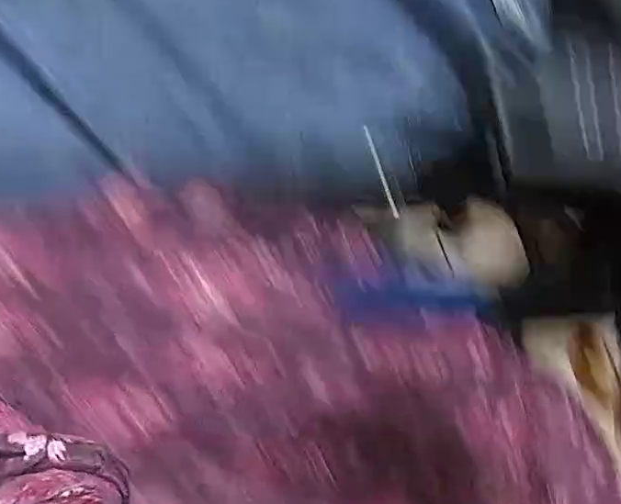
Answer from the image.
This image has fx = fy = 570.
What depth would a depth sensor at the camera report for pixel (464, 502)? Tell me briefly.
Around 251 millimetres.
Could you estimate how far pixel (91, 393) is from the camera? Tell me briefly.
Pixel (91, 393) sits about 228 millimetres away.
What's the distance to pixel (346, 396) from the camera position? Tell me briefly.
Close to 289 millimetres.
the depth at pixel (313, 441)? Tell me briefly.
Its depth is about 250 millimetres.
